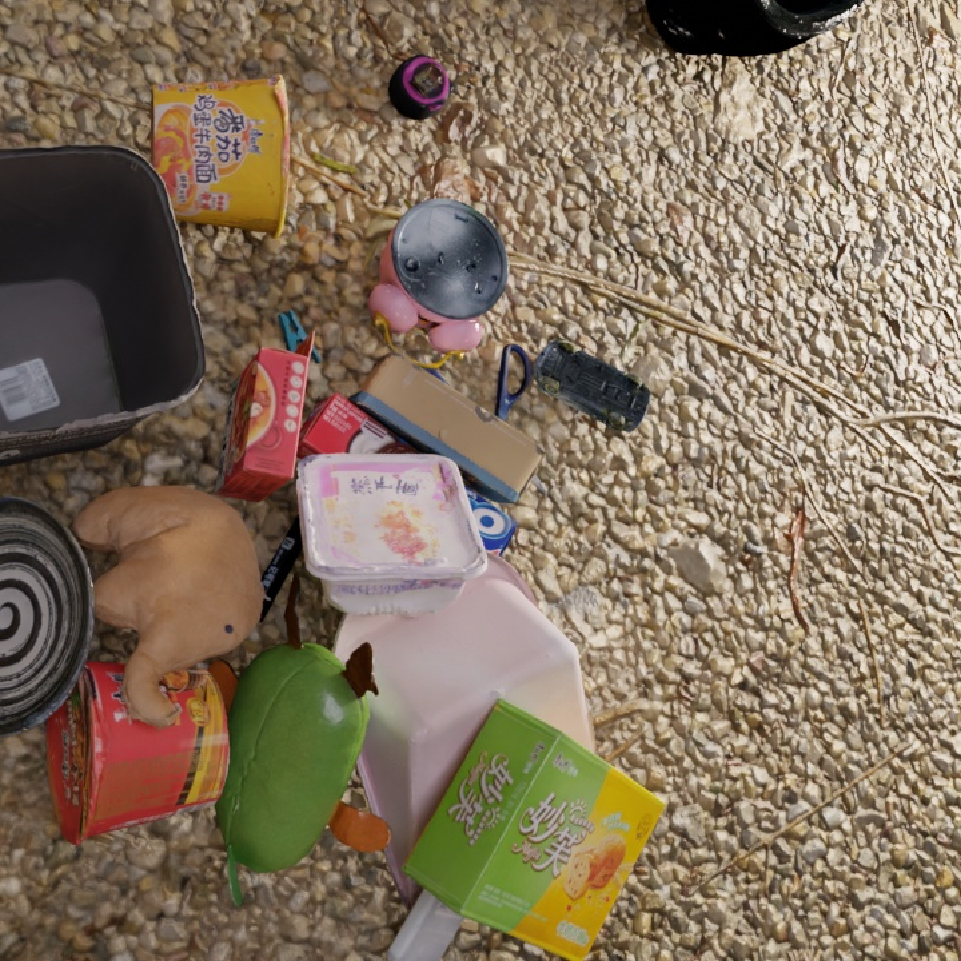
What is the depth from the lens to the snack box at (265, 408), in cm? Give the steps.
Edges: (276, 348), (251, 501)
Actual size parallel to the image plane ≈ 12.9 cm
Apparent size = √((276 − 251)² + (501 − 348)²) = 155 px
Focal length ≈ 1220 px
Distance = focal length × actual size / apparent size = 1220 × 12.9 / 155 = 101.5 cm
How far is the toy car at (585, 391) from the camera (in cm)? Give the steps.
Edges: (537, 357), (645, 414)
Actual size parallel to the image plane ≈ 11.9 cm
Apparent size = √((645 − 537)² + (414 − 357)²) = 122 px
Distance = focal length × actual size / apparent size = 1220 × 11.9 / 122 = 119.0 cm
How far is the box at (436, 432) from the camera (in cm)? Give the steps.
Edges: (371, 371), (528, 481)
Actual size parallel to the image plane ≈ 16.9 cm
Apparent size = √((528 − 371)² + (481 − 371)²) = 192 px
Distance = focal length × actual size / apparent size = 1220 × 16.9 / 192 = 107.4 cm
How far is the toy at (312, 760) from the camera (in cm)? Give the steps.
Edges: (297, 580), (234, 902)
Actual size parallel to the image plane ≈ 25.5 cm
Apparent size = √((297 − 234)² + (902 − 580)²) = 328 px
Distance = focal length × actual size / apparent size = 1220 × 25.5 / 328 = 94.8 cm
